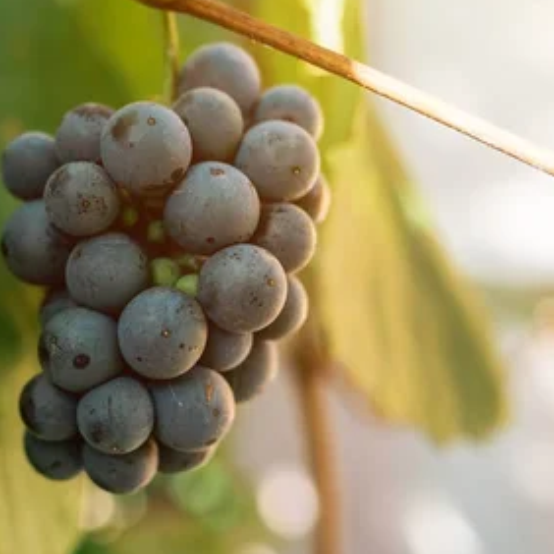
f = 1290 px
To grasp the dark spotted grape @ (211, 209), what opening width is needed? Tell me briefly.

The dark spotted grape @ (211, 209) is roughly 0.6 inches across.

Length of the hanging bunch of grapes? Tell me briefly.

The object referred to as the hanging bunch of grapes is roughly 2.9 inches long.

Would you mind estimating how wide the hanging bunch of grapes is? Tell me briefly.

The hanging bunch of grapes measures 2.0 inches across.

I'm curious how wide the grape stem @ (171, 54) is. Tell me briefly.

The true width of the grape stem @ (171, 54) is 0.1 inches.

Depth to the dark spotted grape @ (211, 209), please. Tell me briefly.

The range from the camera to the dark spotted grape @ (211, 209) is 8.1 inches.

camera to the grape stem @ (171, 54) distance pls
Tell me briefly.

The grape stem @ (171, 54) lies at roughly 9.2 inches from the camera.

